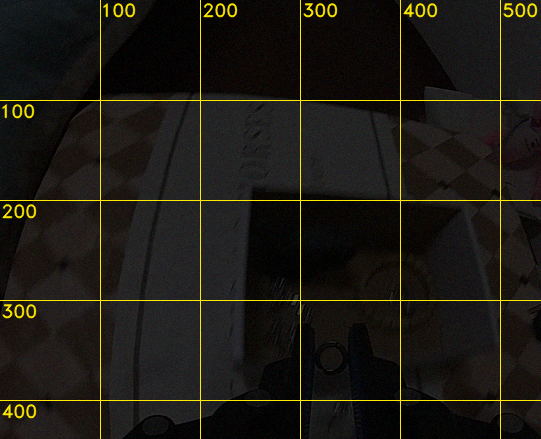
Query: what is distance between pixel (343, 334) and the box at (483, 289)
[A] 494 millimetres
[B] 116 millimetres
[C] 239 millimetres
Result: [B] 116 millimetres
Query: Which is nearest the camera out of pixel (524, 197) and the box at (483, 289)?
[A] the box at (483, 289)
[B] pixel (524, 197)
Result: [A] the box at (483, 289)
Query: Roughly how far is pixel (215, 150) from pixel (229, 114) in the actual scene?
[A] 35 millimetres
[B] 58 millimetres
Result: [B] 58 millimetres
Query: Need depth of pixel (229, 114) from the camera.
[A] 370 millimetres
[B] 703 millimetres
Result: [A] 370 millimetres
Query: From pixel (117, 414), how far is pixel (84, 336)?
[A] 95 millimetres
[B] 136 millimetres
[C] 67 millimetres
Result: [C] 67 millimetres
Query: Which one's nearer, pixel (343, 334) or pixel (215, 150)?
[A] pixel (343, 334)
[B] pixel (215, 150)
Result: [A] pixel (343, 334)
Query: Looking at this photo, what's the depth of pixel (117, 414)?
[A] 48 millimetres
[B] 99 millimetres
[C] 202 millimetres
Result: [C] 202 millimetres
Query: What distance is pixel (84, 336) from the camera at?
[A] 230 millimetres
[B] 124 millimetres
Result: [A] 230 millimetres
